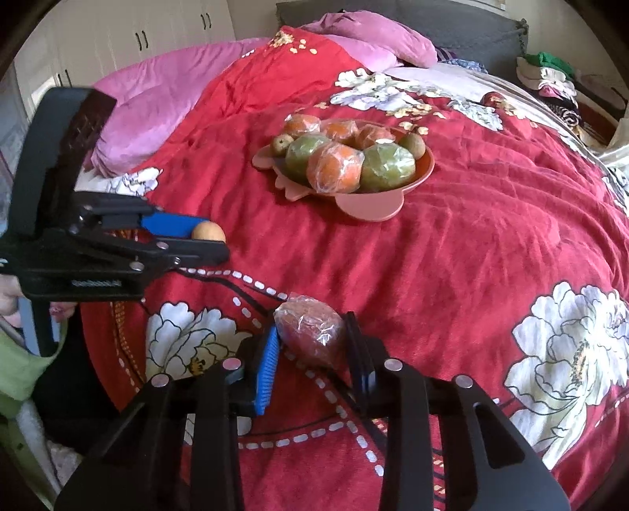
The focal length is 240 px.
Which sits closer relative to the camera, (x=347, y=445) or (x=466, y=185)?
(x=347, y=445)

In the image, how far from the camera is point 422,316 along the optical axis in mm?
115

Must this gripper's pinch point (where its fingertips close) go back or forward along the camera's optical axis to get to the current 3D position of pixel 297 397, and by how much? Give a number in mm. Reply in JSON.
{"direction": "back", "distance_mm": 27}

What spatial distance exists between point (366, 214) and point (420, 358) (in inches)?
3.69

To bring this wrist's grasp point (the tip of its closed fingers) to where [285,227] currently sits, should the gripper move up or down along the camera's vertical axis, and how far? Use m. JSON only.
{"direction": "up", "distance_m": 0.060}

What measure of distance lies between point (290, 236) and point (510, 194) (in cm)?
20.0

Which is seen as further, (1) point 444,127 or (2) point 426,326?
(1) point 444,127

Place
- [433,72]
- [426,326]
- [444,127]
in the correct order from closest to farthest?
[426,326] → [444,127] → [433,72]

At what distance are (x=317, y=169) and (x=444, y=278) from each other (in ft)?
0.355

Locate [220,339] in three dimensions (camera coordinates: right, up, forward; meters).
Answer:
(-0.054, -0.048, 0.130)

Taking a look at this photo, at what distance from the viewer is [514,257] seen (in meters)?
0.115

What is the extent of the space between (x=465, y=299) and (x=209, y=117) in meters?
0.448

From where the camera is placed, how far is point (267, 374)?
0.082m

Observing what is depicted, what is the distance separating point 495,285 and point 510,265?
0.82 inches

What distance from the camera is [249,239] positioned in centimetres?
17.1

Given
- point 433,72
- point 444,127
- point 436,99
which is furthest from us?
point 433,72

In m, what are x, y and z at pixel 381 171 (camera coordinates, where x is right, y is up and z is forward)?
(0.052, 0.065, 0.166)

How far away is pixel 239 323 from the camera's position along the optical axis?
13.5 centimetres

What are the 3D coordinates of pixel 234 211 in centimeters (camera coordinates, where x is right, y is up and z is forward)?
(-6.5, 4.0, 19.2)

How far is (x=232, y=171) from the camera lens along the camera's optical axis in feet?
0.752

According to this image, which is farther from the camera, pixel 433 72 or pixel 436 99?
pixel 433 72

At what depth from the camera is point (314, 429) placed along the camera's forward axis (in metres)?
0.090

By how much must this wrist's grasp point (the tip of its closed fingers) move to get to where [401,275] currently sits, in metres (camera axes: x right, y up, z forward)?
(0.051, 0.027, 0.003)

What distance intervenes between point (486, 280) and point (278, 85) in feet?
1.484

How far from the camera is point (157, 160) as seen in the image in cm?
31.5

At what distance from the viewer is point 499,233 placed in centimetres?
12.7

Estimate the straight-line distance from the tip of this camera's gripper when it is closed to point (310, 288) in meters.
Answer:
0.023
